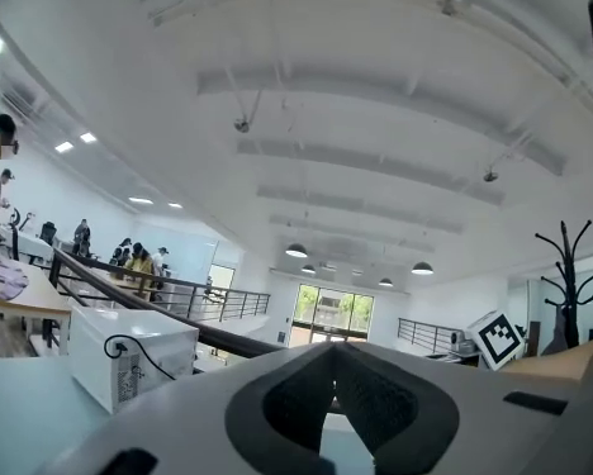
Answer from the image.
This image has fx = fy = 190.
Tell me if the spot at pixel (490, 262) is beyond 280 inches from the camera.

No.

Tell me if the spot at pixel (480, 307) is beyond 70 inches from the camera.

Yes.

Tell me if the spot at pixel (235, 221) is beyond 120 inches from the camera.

Yes.

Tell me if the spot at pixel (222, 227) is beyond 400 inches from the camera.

No.

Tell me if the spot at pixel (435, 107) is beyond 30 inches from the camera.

Yes.

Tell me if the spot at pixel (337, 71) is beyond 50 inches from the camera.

Yes.

